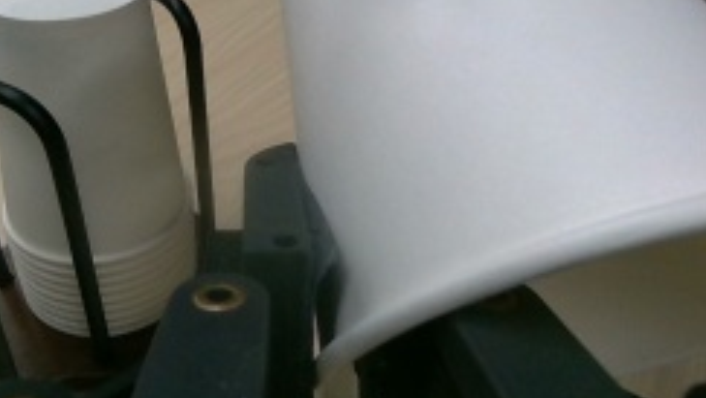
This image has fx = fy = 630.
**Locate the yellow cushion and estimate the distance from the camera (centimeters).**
can't see any yellow cushion

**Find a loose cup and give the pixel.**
(541, 82)

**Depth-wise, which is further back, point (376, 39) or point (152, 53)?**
point (152, 53)

